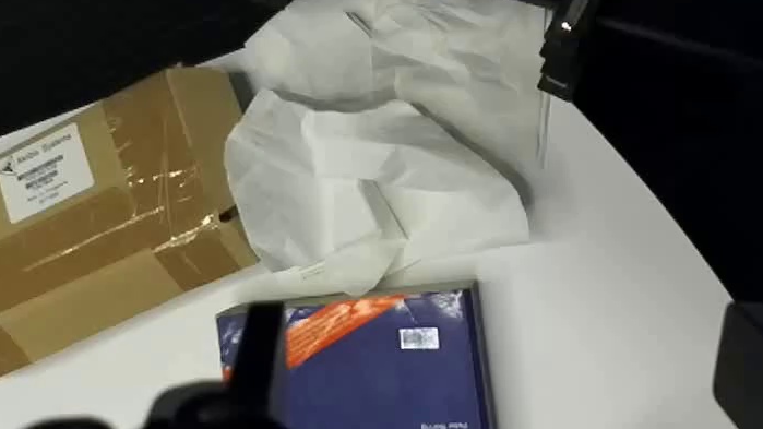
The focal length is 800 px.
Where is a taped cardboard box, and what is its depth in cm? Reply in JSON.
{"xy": [54, 242], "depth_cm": 58.8}
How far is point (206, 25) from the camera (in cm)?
150.3
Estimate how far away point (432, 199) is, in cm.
54.5
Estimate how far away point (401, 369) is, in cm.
56.0
